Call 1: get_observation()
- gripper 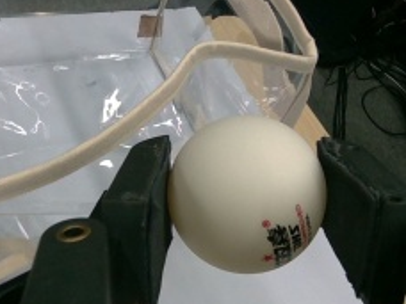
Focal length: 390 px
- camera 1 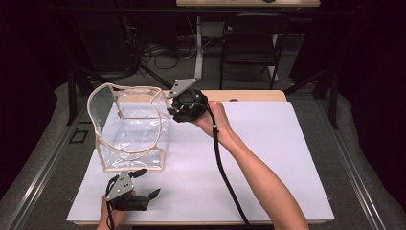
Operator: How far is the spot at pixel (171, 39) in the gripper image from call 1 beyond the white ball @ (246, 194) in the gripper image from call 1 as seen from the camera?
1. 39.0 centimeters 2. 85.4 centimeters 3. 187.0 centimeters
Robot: 1
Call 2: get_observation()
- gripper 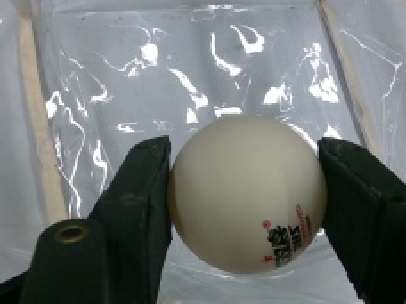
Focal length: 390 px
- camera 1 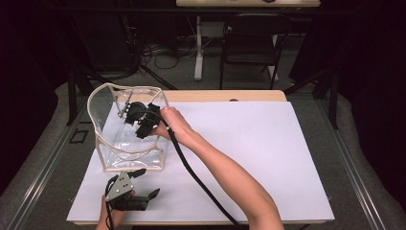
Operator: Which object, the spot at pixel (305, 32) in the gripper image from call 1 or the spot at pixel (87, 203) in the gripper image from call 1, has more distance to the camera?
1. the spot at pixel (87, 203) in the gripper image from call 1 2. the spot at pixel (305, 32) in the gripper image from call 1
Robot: 1
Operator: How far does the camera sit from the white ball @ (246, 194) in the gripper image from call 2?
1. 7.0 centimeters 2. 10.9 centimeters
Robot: 1
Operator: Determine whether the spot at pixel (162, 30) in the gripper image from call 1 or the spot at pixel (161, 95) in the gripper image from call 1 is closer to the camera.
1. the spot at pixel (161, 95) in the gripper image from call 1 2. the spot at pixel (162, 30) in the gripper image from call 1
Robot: 1
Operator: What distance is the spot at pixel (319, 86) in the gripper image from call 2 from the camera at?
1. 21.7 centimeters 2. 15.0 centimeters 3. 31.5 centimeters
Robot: 3
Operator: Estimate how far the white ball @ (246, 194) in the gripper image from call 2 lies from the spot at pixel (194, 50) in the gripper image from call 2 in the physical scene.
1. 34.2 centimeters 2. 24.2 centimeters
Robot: 2
